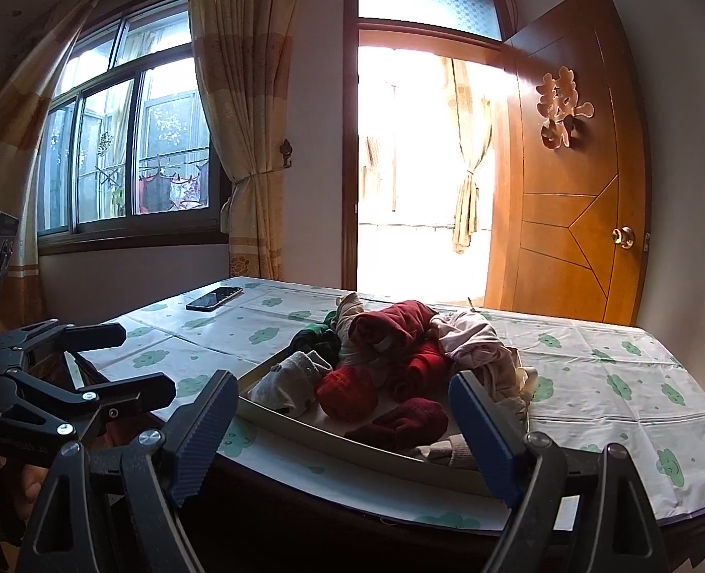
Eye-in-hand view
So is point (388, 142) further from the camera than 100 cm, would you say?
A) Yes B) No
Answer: A
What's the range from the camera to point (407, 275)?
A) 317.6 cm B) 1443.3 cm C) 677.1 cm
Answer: A
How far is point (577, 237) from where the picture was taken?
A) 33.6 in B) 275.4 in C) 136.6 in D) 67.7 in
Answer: A
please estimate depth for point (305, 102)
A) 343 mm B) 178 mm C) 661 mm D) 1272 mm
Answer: D
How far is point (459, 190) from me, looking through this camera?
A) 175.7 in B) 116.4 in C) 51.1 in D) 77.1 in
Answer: B
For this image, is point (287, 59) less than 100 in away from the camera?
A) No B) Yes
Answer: B
